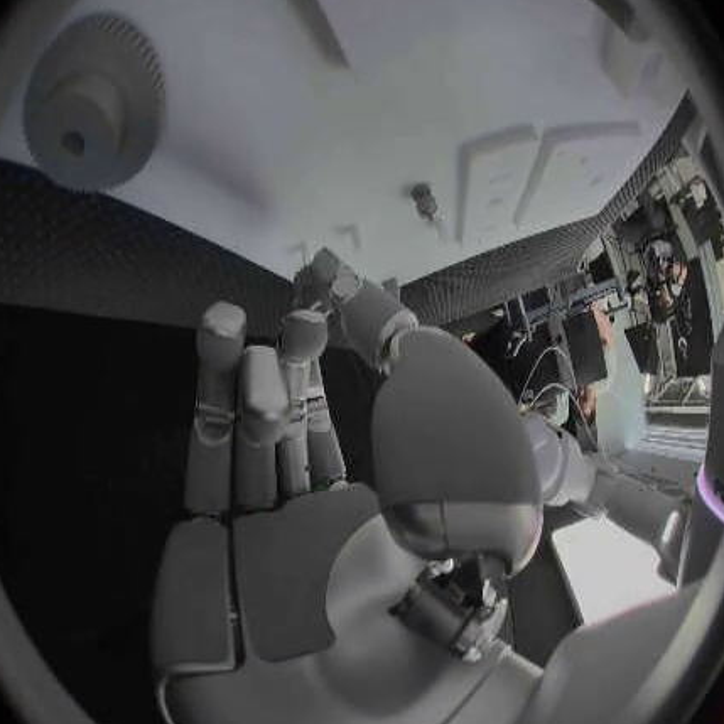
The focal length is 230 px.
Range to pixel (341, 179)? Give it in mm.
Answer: 113 millimeters.
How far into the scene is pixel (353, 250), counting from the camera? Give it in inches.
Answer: 7.4 inches.
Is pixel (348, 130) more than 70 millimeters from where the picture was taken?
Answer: Yes.
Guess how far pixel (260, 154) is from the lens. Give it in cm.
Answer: 8.2 centimeters.
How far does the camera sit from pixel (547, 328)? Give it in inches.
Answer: 42.6 inches.
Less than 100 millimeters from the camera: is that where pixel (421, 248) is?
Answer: No.
